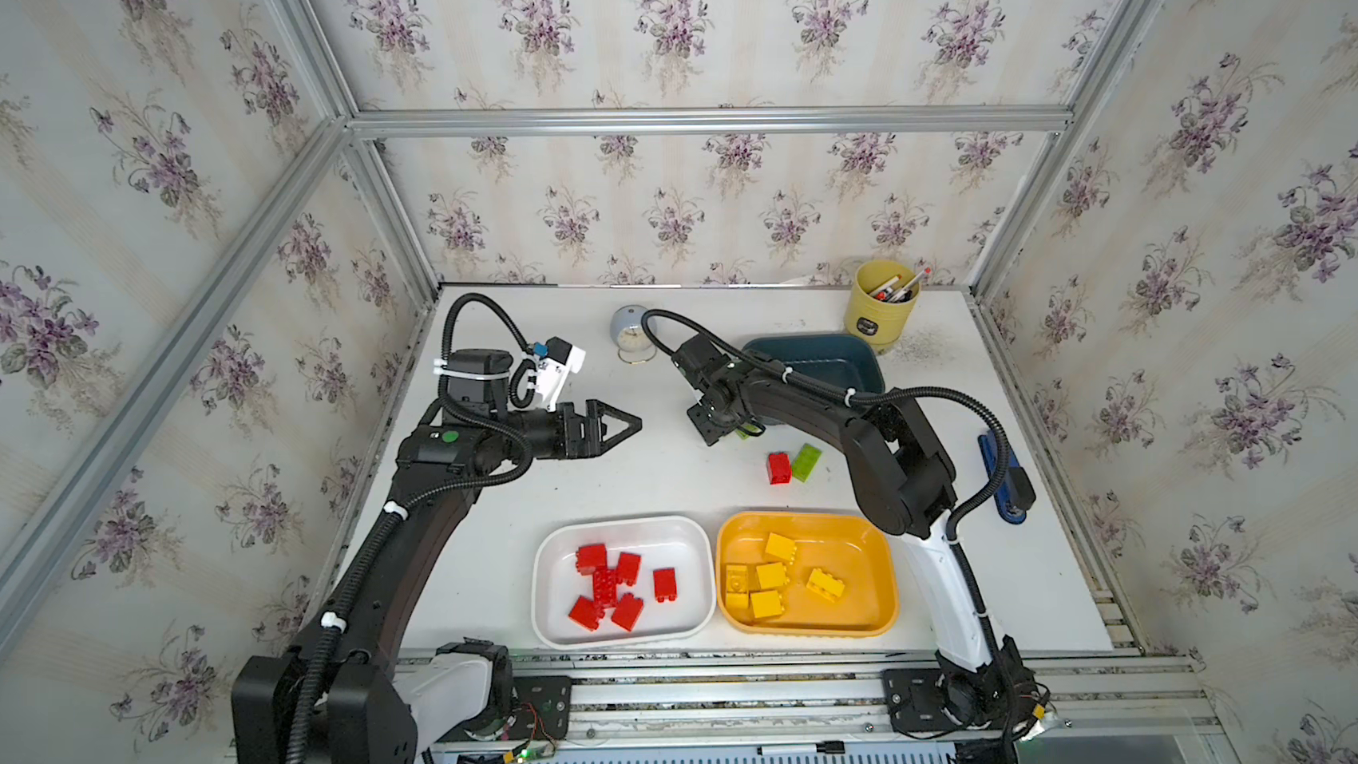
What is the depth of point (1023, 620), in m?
0.82
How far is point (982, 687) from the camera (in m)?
0.64
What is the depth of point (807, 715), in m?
0.74
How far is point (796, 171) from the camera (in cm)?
111.2
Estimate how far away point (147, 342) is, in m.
0.63
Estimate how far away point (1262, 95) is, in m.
0.70
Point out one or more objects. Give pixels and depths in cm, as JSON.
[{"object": "yellow curved lego brick", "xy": [736, 579], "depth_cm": 85.1}, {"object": "white plastic tray", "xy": [595, 582], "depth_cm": 81.4}, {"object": "yellow pen cup", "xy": [884, 295], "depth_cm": 108.2}, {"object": "yellow plastic tray", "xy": [781, 575], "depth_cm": 82.9}]
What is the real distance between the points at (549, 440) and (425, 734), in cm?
29.1
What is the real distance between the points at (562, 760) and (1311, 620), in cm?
86.4
